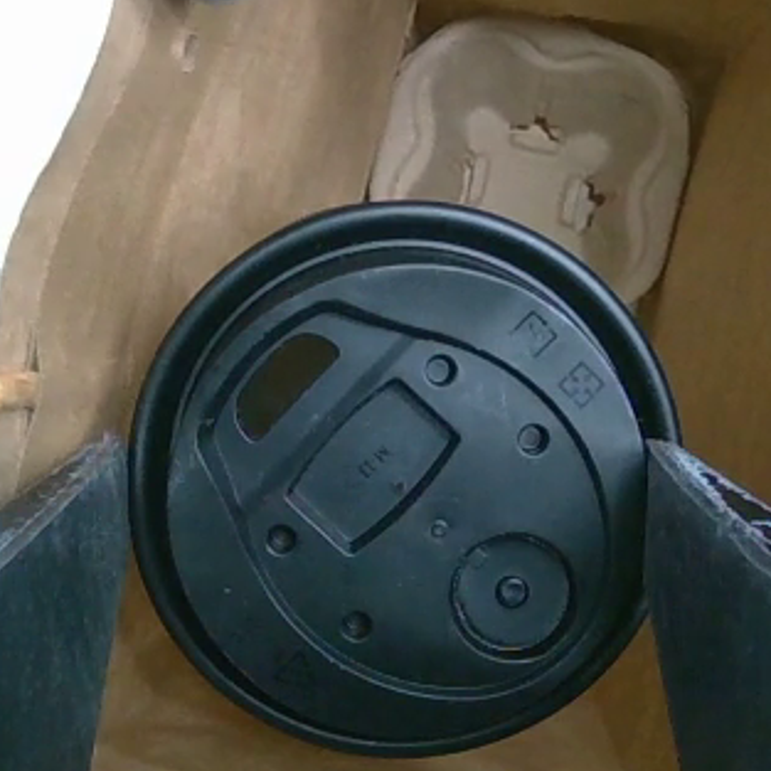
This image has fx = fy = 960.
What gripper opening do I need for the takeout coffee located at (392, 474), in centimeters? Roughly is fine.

About 8 centimeters.

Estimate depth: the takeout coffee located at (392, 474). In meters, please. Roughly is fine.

0.14 meters or so.

